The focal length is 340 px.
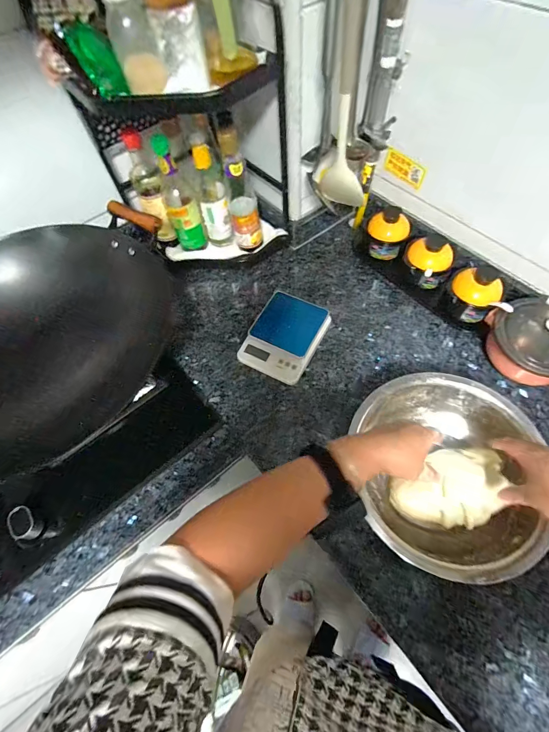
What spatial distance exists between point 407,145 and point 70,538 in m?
0.985

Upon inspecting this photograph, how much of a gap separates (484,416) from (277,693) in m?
0.478

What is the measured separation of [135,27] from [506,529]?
852 mm

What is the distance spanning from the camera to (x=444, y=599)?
1.587ft

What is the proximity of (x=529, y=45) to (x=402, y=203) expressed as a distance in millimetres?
309

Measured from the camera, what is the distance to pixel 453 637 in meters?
0.463

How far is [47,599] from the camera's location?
50.9cm

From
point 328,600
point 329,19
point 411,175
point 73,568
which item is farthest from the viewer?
point 328,600

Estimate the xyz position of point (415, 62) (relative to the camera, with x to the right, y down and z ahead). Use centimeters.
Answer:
(25.7, -55.0, 61.5)

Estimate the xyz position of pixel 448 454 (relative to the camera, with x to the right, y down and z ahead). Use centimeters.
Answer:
(26.6, 13.5, 51.7)

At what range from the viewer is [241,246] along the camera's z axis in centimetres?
78.6

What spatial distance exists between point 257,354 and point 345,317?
206 millimetres

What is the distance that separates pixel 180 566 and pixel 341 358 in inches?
19.19

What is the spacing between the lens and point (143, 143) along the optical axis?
0.662 m

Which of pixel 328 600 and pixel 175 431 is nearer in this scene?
pixel 175 431

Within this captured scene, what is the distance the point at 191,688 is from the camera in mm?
212

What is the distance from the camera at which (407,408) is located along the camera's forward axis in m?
0.594

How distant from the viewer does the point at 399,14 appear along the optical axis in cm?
50.6

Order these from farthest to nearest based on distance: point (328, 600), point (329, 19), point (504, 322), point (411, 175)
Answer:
point (328, 600) → point (411, 175) → point (504, 322) → point (329, 19)

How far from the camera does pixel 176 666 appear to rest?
215mm

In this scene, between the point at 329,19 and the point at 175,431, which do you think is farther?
the point at 175,431

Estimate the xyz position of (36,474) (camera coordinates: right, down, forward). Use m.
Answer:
(-0.416, 0.189, 0.593)

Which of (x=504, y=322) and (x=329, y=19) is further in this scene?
(x=504, y=322)
